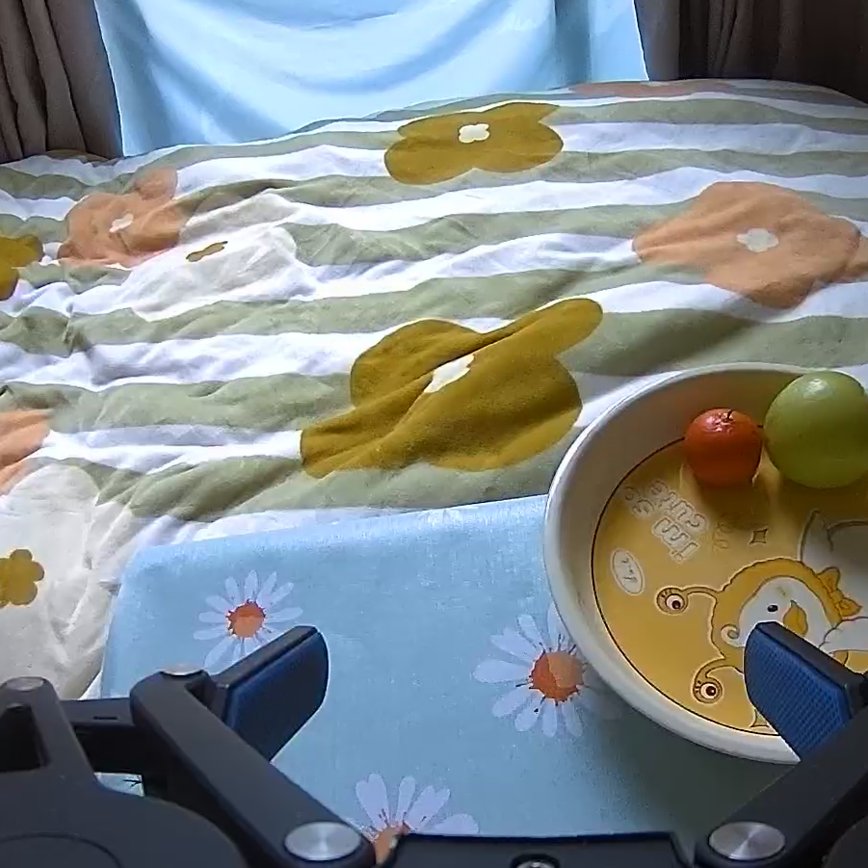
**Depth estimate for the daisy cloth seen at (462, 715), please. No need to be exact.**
11 inches.

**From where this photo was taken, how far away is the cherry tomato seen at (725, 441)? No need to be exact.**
12 inches.

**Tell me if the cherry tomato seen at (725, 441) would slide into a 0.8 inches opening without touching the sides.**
No.

